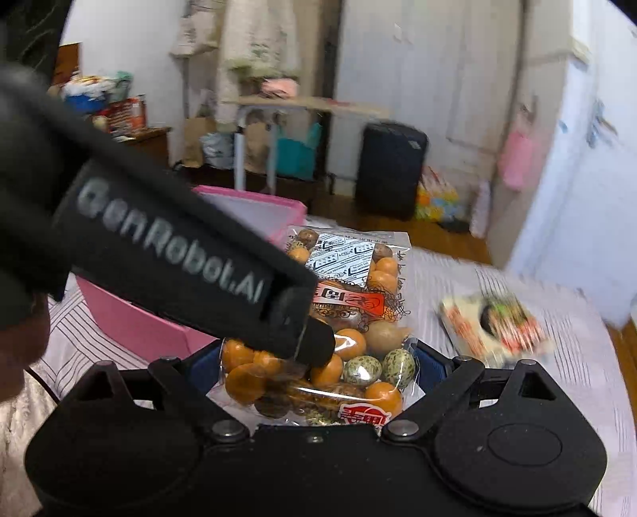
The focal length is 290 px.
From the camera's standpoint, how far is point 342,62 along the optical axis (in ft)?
4.438

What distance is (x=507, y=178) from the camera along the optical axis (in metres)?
1.166

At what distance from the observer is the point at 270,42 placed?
1.203 m

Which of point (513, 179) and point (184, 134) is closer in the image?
point (513, 179)

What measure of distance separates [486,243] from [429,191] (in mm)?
476

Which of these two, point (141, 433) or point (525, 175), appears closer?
point (141, 433)

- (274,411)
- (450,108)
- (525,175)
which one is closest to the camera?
(274,411)

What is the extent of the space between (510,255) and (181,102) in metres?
2.137

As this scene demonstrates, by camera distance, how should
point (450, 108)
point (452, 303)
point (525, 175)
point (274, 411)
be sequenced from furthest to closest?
1. point (450, 108)
2. point (525, 175)
3. point (452, 303)
4. point (274, 411)

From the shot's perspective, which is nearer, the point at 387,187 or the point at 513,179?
the point at 513,179

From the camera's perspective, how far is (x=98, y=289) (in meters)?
0.270

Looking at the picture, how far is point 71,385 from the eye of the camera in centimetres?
26.4

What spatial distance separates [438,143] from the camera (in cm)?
154.8

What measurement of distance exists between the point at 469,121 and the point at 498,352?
5.403 feet

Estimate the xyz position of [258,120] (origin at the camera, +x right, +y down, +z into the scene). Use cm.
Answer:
(-30.7, -86.4, 148.1)

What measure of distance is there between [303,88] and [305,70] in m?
0.116

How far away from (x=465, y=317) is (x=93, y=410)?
1.332 feet

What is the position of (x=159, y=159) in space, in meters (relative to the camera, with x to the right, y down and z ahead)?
(-0.740, -0.556, 1.204)

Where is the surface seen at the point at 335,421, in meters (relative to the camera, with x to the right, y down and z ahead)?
(0.009, 0.059, 0.109)

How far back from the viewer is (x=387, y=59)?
1304mm

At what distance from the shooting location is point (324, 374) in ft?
0.369

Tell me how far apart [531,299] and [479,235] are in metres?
1.364

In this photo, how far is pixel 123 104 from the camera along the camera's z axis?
1.085 meters
